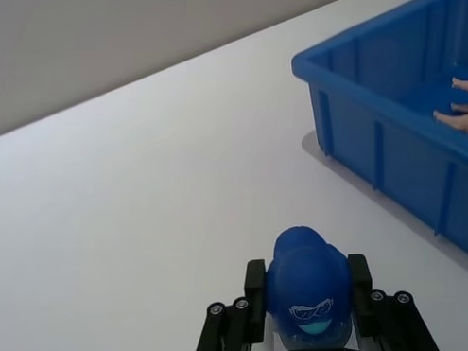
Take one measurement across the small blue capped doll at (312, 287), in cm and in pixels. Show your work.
Physical size ≈ 3.4 cm
Edge pixels: (267, 289), (351, 286)
Size in pixels = √((351 - 267)² + (289 - 286)²) = 84 px
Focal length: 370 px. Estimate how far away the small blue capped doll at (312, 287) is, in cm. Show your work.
Depth = focal length · physical size / size in pixels = 370 · 3.4 / 84 = 15.0 cm
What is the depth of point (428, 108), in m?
0.28
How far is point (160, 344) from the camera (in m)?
0.17
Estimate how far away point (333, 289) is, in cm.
14.6
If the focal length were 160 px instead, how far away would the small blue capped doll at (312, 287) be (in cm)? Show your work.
Depth = focal length · physical size / size in pixels = 160 · 3.4 / 84 = 6.5 cm
